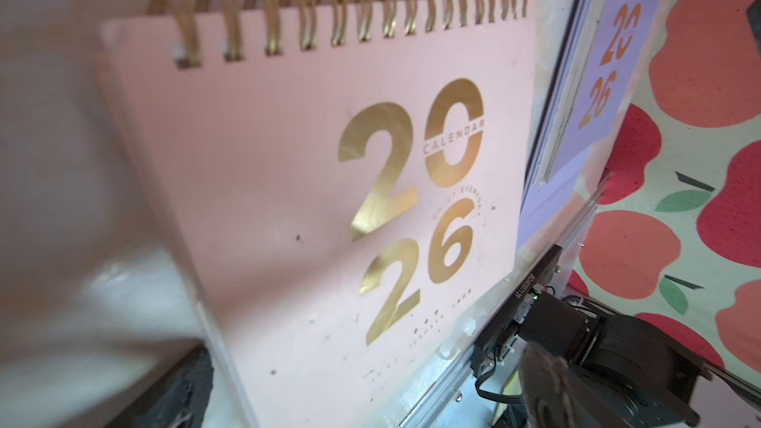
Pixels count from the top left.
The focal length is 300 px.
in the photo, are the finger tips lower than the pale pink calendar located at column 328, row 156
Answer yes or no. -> Yes
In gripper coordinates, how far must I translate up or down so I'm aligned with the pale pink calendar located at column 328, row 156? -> 0.060 m up
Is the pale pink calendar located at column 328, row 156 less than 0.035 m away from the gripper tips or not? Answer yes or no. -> No
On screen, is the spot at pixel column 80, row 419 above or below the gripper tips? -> Below
